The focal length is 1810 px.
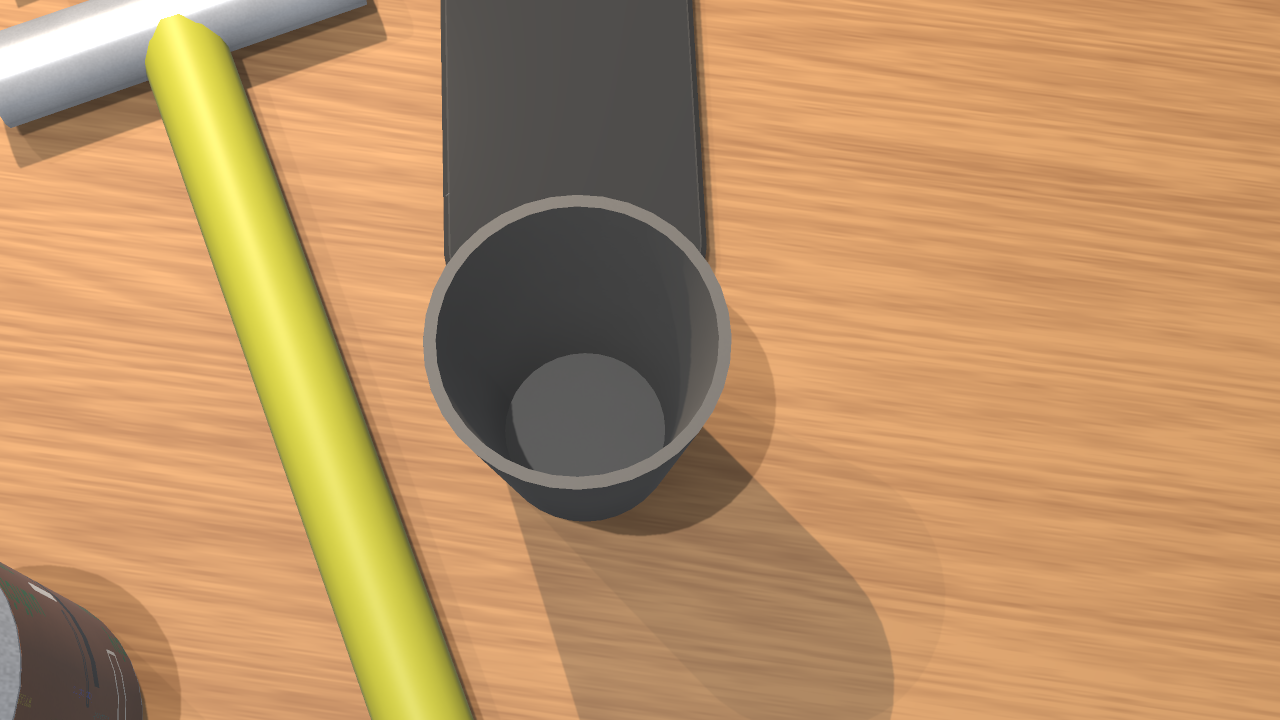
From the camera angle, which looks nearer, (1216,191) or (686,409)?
(686,409)

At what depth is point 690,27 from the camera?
1.768ft

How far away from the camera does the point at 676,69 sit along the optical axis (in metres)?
0.53

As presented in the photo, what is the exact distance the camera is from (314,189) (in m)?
0.53

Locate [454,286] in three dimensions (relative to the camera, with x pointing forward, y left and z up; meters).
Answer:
(0.432, 0.044, 0.018)

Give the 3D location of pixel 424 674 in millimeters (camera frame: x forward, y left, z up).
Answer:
(467, 56, -81)

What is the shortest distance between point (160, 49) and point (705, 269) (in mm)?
188

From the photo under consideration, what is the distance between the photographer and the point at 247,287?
496 mm

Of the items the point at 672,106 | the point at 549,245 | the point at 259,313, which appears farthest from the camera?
the point at 672,106

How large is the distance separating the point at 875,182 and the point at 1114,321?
0.262 ft

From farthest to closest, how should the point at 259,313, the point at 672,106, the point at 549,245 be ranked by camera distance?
1. the point at 672,106
2. the point at 259,313
3. the point at 549,245

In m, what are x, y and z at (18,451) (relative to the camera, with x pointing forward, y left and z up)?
(0.508, 0.174, -0.026)

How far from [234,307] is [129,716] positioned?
113 mm

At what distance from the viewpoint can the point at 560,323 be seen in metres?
0.49

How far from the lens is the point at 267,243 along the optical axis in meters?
0.50

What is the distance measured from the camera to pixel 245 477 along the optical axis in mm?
506

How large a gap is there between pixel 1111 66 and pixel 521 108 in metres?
0.18

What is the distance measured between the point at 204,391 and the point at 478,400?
9.2cm

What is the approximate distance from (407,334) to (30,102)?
0.416 feet

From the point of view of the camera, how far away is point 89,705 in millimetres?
435

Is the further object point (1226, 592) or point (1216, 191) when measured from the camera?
point (1216, 191)

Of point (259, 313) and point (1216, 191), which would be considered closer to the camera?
point (259, 313)

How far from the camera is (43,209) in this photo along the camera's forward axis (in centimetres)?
52.9
